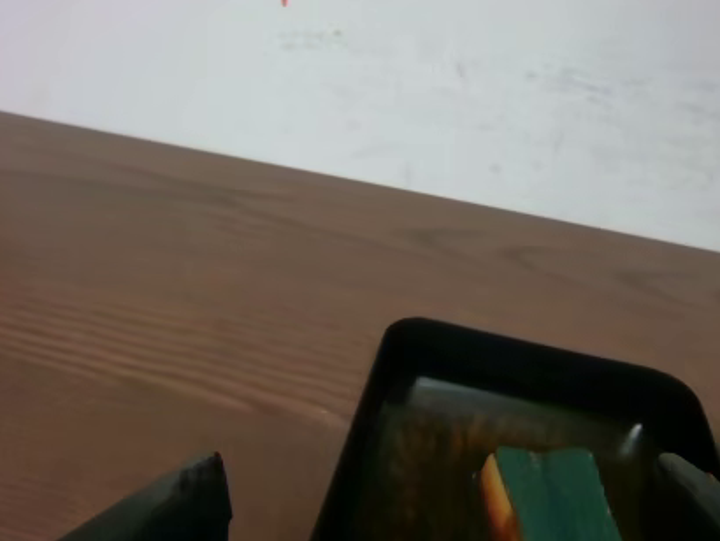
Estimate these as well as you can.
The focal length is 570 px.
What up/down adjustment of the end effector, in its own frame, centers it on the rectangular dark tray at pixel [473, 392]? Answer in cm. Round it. 14cm down
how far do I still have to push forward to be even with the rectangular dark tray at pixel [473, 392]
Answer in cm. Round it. 21cm
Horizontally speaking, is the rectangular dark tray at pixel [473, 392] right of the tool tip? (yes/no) yes
